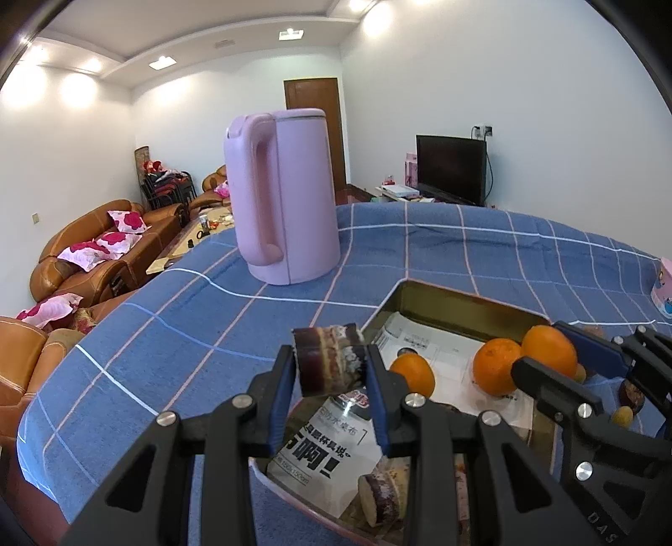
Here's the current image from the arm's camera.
1. Find the distance between pixel x=384, y=463 and the camera. (in centimeters)
Roughly 13 centimeters
2. Pixel x=517, y=160 is how far from the camera in centimeters?
Roughly 107 centimeters
3. Which is at a greater distance from the camera, pixel x=478, y=337 or pixel x=360, y=438?
Pixel x=478, y=337
4. Can you tell me which is farther away, pixel x=385, y=192 or pixel x=373, y=143?
Pixel x=373, y=143
5. What's the camera's distance to pixel x=329, y=183 in centimeters?
Roughly 31 centimeters
